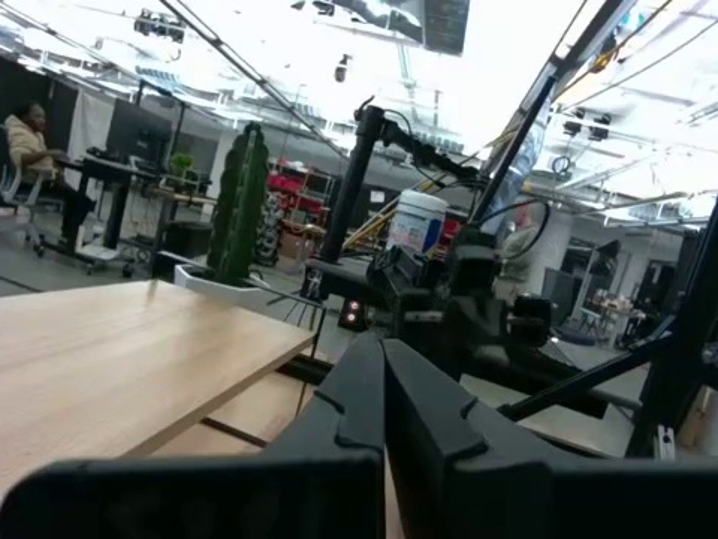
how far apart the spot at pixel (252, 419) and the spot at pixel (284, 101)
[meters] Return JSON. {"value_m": 3.82}
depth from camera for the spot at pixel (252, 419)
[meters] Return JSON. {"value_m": 0.58}
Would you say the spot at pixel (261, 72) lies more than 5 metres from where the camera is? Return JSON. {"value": false}
